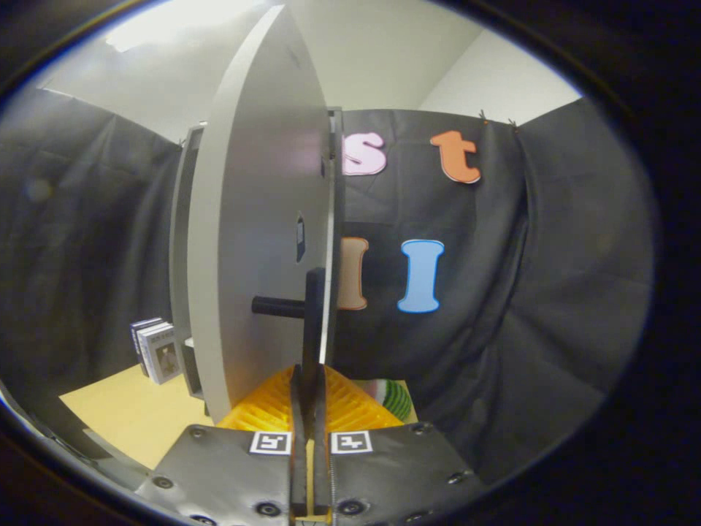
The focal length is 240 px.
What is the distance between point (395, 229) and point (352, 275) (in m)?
0.256

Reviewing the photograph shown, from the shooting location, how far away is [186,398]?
21.70 inches

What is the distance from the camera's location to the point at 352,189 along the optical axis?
896mm

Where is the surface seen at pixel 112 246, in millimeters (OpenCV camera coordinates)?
(-987, -99, 632)

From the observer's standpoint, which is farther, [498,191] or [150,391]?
[498,191]

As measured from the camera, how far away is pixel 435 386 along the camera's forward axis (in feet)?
3.013

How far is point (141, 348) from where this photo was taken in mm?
546

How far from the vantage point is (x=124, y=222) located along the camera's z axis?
2.259 ft

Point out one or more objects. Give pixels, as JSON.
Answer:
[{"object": "shoe cabinet door", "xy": [257, 219]}, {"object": "counter", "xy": [129, 413]}]

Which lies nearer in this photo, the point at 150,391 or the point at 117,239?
the point at 150,391

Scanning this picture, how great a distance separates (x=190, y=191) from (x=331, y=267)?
0.421 meters

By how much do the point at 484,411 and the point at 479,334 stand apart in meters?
0.465

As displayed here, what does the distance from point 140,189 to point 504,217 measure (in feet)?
5.213

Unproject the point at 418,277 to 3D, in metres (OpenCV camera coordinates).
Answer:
(0.261, 0.062, 0.883)

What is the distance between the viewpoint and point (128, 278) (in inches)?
28.19

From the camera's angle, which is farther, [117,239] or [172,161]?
[172,161]

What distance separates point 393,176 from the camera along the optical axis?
33.88 inches

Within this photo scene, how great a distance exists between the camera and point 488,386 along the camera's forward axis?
81.8 centimetres
